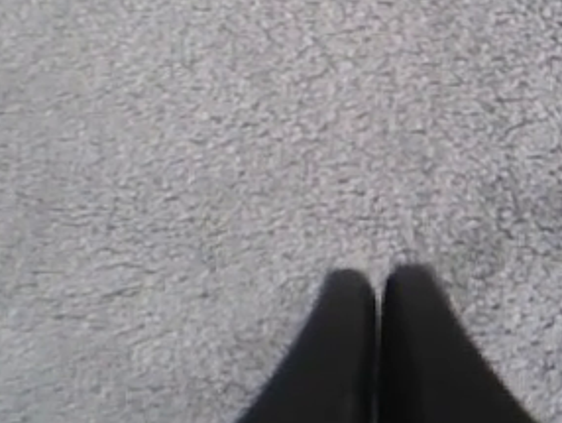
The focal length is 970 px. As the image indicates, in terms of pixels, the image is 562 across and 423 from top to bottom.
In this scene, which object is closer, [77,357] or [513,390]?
[513,390]

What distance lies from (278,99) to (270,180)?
0.052 feet

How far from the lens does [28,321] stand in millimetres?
220

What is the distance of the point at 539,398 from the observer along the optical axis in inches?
6.93

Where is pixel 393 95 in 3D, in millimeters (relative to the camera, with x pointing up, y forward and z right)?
(21, 178, 21)

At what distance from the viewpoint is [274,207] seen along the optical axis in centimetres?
19.2

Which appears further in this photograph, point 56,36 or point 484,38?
point 56,36

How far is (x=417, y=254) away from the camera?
182 mm

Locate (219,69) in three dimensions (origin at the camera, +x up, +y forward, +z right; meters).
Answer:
(0.028, 0.193, -0.012)

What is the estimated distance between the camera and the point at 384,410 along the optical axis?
0.104 m

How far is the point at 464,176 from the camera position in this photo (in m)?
0.175

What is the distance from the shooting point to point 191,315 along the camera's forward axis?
0.204 metres

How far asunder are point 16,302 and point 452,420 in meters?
0.154

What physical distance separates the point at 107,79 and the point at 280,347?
0.065 meters

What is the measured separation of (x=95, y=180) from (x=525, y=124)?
91mm

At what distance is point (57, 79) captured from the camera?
20.8 centimetres

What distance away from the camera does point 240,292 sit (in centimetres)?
19.8

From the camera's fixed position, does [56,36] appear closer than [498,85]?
No

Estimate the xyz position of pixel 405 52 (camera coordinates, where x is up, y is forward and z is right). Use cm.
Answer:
(2.9, 17.6, 2.3)

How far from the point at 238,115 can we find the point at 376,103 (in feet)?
0.095

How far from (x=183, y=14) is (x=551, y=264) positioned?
8.6 centimetres
